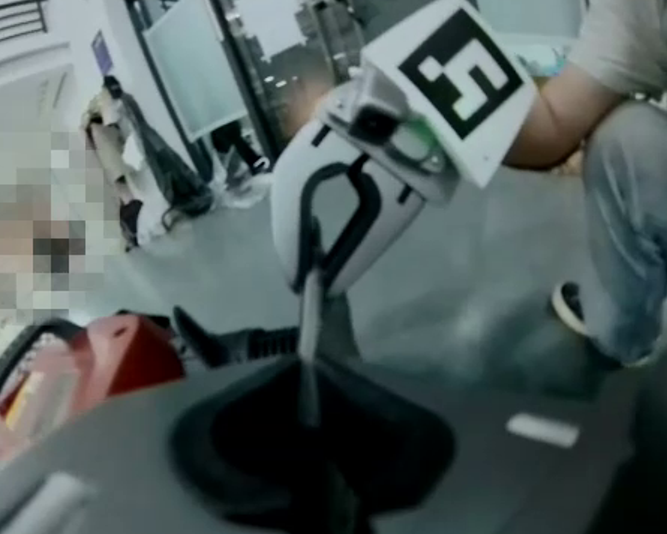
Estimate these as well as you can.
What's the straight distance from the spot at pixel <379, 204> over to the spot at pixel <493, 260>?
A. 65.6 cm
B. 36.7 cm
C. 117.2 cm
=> A.
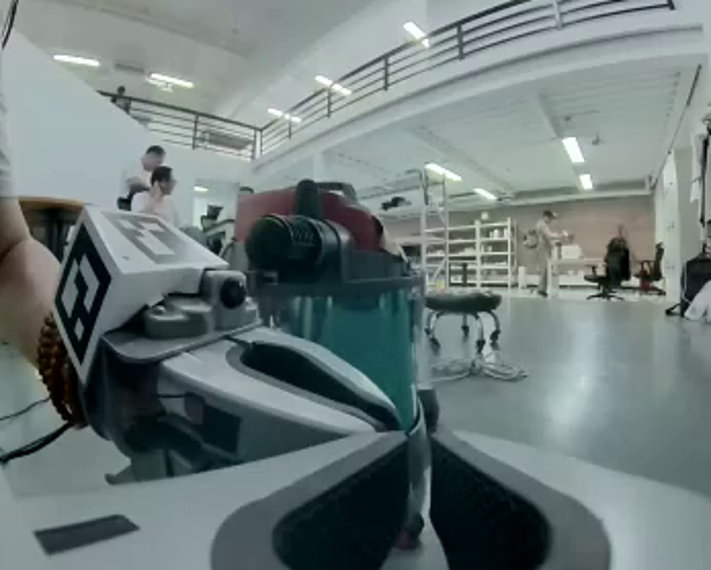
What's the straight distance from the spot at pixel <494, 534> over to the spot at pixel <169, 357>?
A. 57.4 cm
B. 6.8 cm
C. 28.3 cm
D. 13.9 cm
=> D.
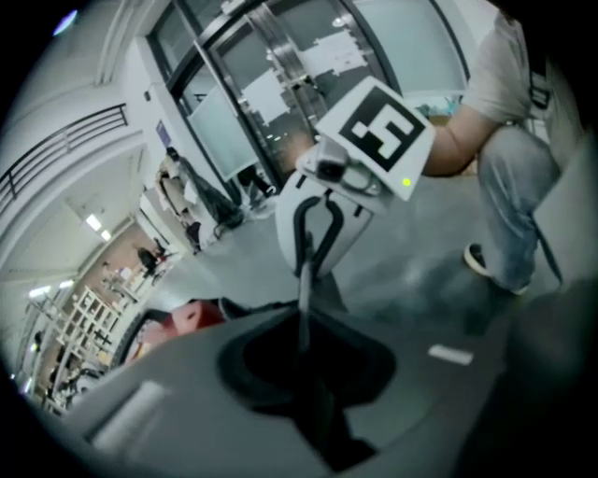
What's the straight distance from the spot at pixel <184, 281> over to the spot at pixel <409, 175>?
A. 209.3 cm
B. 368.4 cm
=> A.
